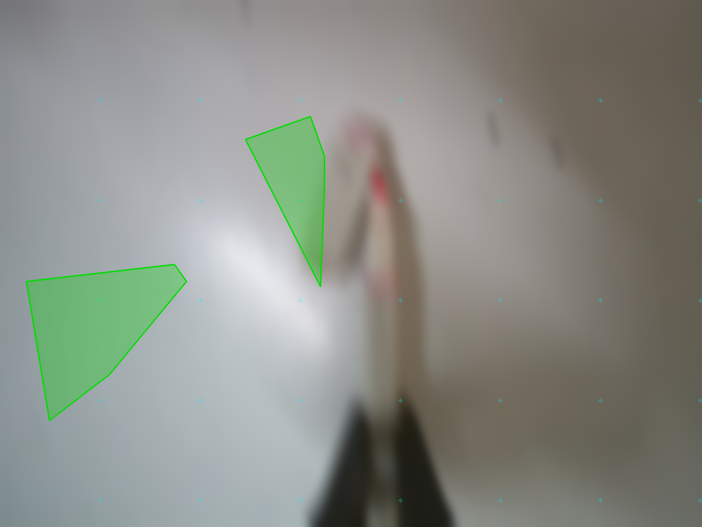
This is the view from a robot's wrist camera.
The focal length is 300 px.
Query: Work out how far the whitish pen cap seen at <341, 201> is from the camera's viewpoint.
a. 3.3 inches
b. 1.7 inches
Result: a.
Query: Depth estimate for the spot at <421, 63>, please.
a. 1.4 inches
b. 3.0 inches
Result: b.
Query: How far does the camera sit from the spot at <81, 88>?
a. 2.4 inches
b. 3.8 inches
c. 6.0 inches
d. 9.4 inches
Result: b.
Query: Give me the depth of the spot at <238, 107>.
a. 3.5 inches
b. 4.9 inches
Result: a.
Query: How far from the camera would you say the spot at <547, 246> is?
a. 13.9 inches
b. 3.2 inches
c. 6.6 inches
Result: b.
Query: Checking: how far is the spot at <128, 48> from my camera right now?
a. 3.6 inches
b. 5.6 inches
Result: a.
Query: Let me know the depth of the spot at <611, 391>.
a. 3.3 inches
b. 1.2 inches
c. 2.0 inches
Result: a.
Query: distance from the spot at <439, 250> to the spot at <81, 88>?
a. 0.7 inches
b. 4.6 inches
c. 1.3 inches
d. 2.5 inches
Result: b.
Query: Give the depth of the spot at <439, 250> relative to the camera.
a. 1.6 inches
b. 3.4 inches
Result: b.
